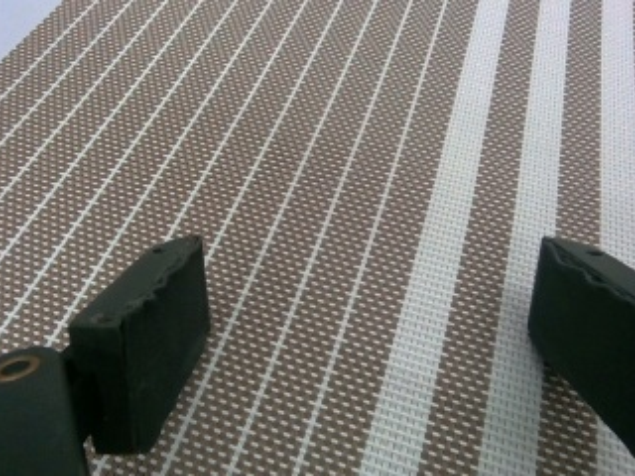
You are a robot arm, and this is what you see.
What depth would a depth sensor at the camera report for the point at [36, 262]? 11.2 cm
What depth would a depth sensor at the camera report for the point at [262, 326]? 10.5 cm
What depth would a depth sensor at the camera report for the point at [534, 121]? 13.4 cm
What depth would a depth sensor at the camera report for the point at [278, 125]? 13.5 cm
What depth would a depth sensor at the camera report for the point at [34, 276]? 11.1 cm
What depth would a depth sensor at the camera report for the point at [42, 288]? 10.9 cm
